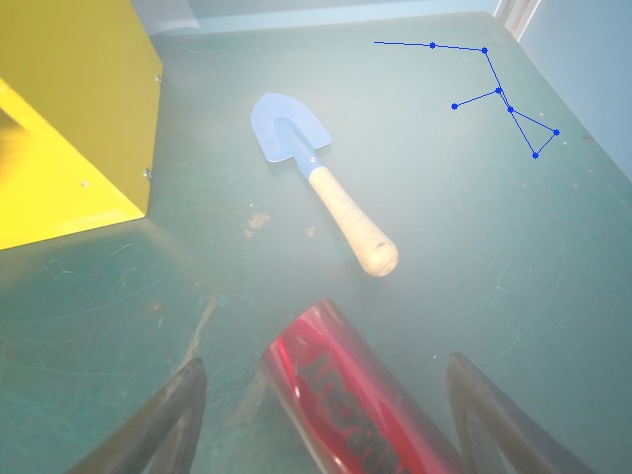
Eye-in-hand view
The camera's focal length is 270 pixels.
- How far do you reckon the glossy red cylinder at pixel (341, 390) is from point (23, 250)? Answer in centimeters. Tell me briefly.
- It's about 25.3 cm.
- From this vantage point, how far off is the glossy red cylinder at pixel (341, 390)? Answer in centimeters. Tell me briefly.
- About 11.5 cm.
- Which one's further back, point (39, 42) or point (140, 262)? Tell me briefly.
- The more distant is point (140, 262).
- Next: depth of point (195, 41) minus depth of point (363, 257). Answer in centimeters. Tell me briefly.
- Just about 16.4 cm.
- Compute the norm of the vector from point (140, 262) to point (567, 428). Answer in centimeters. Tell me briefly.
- approx 27.5 cm
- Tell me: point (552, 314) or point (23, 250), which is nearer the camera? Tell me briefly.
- Point (552, 314), I think.
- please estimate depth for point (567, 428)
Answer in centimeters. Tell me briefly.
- It's about 14.4 cm away.
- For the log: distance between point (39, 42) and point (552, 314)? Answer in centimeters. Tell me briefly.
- approx 32.8 cm
